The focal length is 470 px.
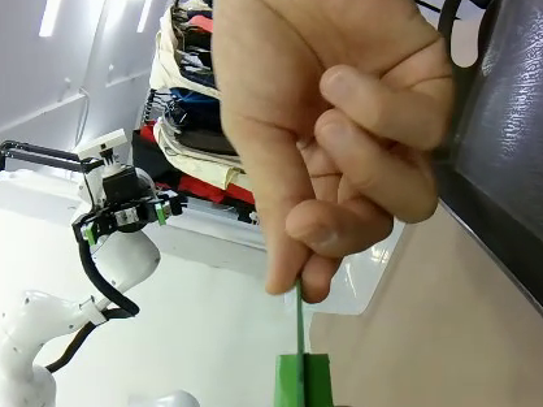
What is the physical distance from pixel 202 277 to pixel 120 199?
1.260 meters

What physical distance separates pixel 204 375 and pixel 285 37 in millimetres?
2049

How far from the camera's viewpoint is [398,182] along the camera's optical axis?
17.0cm

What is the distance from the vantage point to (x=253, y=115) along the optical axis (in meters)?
0.187

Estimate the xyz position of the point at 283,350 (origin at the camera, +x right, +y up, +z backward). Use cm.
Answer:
(5.1, -63.6, -196.7)

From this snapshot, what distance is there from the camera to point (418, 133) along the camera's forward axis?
16.1 cm

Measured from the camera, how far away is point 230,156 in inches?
71.87

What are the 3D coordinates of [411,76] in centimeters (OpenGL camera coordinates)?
(5.1, 4.8, -16.4)

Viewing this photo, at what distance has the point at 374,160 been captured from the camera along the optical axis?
6.51 inches

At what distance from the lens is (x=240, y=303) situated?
1898 mm

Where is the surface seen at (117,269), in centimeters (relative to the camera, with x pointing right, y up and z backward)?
(-27.0, -11.1, -78.3)

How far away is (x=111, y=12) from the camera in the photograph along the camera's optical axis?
3.919 m

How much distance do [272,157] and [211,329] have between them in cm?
184.9

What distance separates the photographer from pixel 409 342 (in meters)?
0.454

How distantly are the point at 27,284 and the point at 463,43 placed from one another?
6.468 ft

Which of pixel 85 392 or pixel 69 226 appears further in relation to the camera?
pixel 85 392

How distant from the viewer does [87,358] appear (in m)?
2.011

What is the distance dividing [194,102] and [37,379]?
4.027 feet

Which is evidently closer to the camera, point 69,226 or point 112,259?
point 112,259

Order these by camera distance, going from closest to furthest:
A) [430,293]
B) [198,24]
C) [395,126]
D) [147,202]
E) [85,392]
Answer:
[395,126]
[430,293]
[147,202]
[198,24]
[85,392]

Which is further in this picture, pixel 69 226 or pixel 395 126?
pixel 69 226

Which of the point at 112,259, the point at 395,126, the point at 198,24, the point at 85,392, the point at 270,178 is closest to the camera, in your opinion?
the point at 395,126

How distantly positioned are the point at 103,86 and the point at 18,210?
9.607 ft
